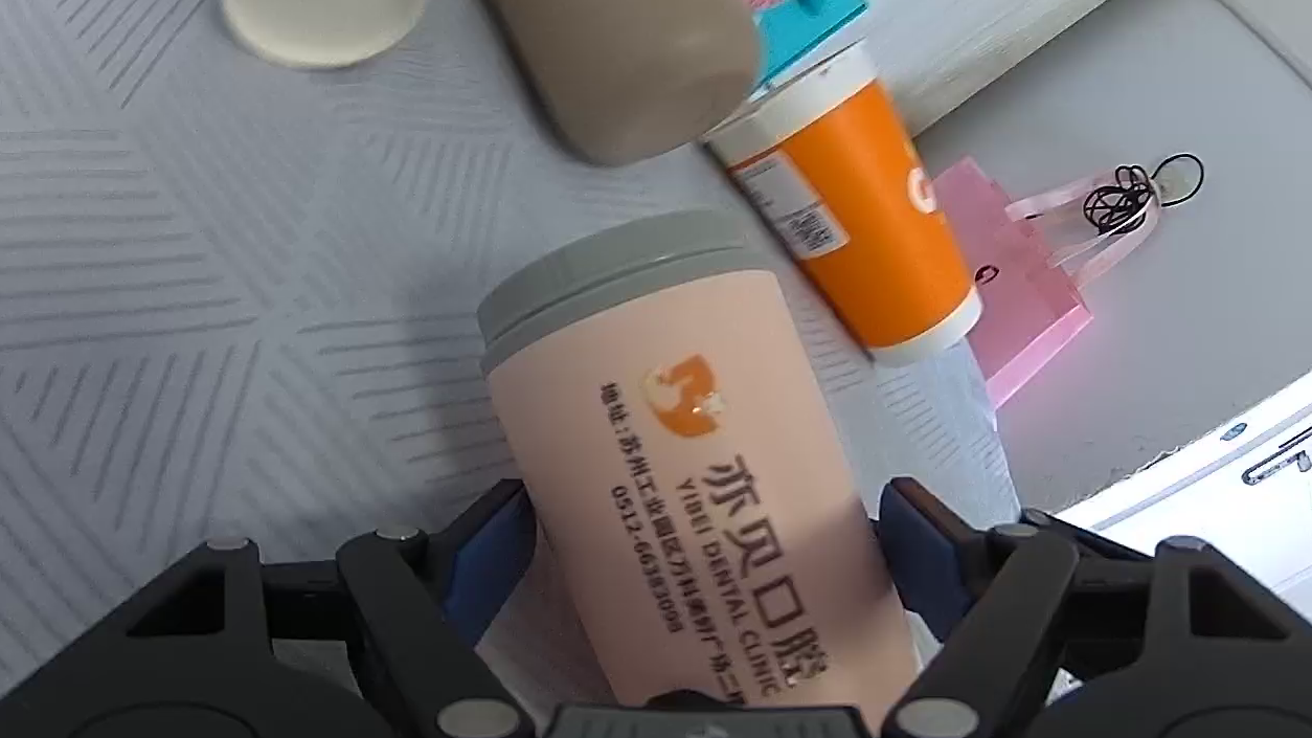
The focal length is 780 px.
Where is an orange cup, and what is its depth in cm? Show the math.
Position in the image: (861, 210)
Edges: (792, 260), (928, 176)
Size in the image = √((928 − 792)² + (260 − 176)²) = 160 px
Real size ≈ 7.1 cm
Distance = focal length × real size ÷ size in the image = 780 × 7.1 ÷ 160 = 34.6 cm
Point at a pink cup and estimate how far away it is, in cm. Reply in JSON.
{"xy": [694, 462], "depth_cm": 12.3}
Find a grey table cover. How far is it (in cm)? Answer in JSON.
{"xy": [66, 189], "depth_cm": 10.9}
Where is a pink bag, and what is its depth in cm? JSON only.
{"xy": [1018, 273], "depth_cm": 92.5}
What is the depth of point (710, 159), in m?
0.335
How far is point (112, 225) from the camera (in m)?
0.116
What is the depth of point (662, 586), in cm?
12.2
